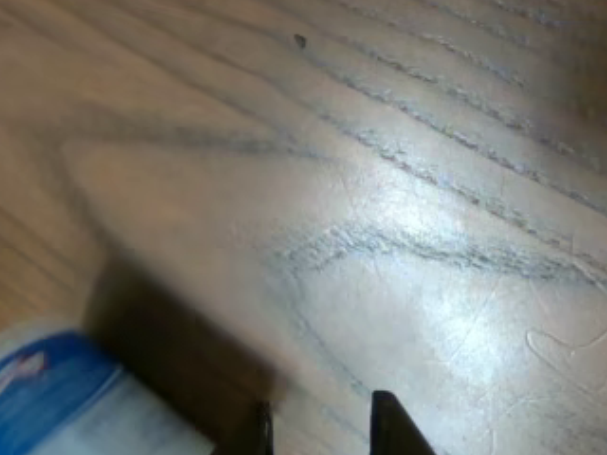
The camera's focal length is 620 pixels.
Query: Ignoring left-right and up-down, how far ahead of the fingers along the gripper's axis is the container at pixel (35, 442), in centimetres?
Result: 7.1 cm
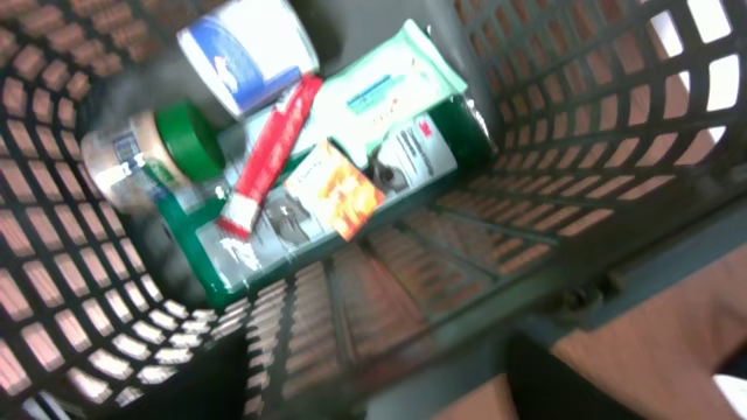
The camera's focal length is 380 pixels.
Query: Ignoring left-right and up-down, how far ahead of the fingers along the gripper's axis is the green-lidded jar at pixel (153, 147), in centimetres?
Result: 19.9 cm
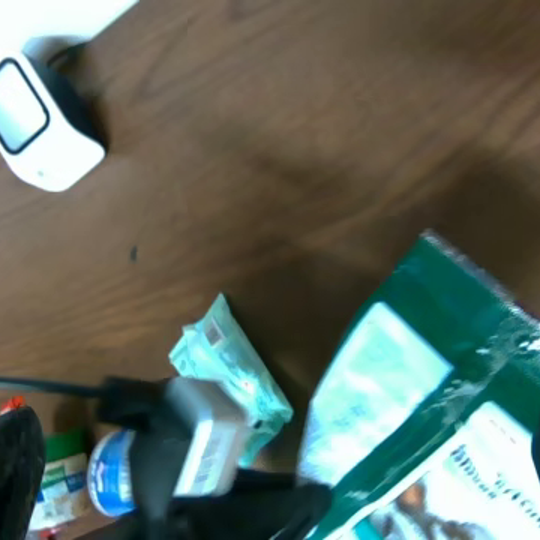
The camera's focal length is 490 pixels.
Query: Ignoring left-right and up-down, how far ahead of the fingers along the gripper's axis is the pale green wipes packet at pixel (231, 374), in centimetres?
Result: 27.5 cm
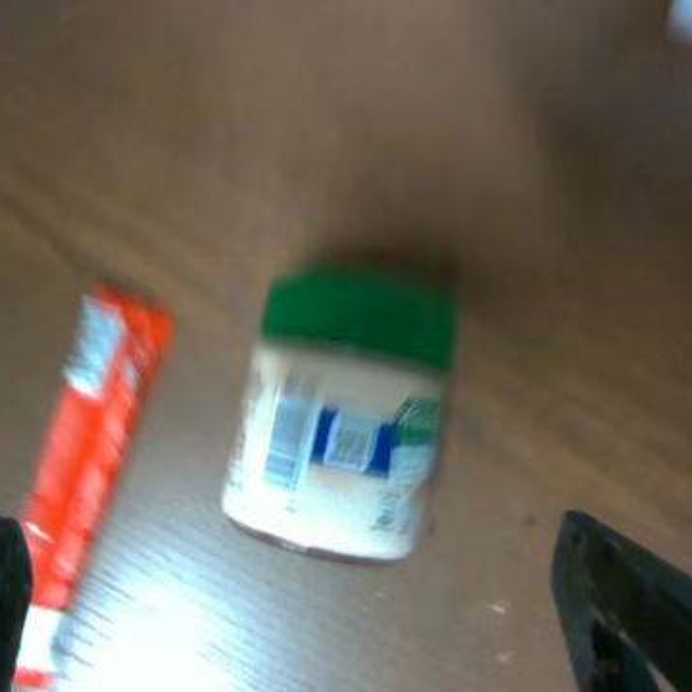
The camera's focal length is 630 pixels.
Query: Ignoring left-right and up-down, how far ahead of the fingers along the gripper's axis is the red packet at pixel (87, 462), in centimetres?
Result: 13.1 cm
